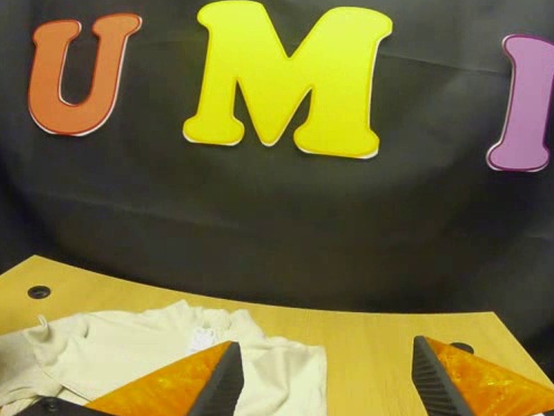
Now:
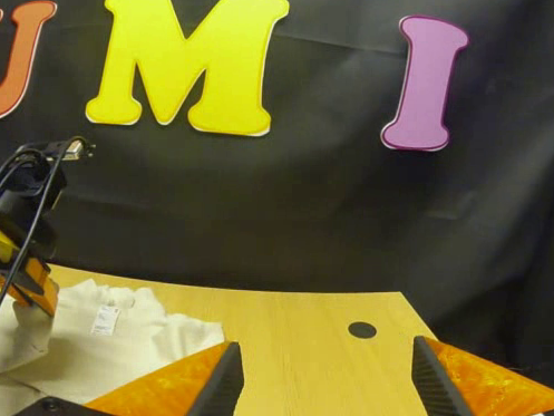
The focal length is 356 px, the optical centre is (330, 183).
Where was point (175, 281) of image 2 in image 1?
[275, 303]
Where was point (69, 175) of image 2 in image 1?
[165, 194]
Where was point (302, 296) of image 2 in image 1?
[402, 317]
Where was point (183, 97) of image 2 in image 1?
[288, 117]
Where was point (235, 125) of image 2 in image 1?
[343, 147]
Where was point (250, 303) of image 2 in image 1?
[348, 325]
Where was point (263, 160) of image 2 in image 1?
[370, 182]
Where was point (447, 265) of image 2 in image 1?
[543, 285]
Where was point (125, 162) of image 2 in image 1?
[226, 183]
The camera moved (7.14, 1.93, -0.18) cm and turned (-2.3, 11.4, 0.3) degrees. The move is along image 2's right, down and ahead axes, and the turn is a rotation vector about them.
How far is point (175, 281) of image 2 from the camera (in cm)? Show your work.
Same point in image 1: (275, 303)
Lens distortion: too large to triangulate
Depth by eye ≈ 67.1 cm
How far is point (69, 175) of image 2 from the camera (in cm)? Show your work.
Same point in image 1: (165, 194)
Lens distortion: too large to triangulate
Depth by eye ≈ 56.0 cm
